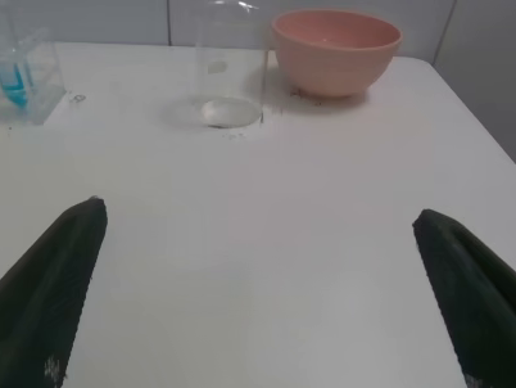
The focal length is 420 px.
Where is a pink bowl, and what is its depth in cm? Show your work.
Position in the image: (333, 70)
Edge pixels: (276, 53), (394, 53)
Size in pixels = 394 - 276 = 118 px
Actual size: about 12.7 cm
Depth = focal length * actual size / size in pixels = 420 * 12.7 / 118 = 45.2 cm
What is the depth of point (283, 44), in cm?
45.9
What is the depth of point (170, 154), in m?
0.405
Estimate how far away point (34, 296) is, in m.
0.083
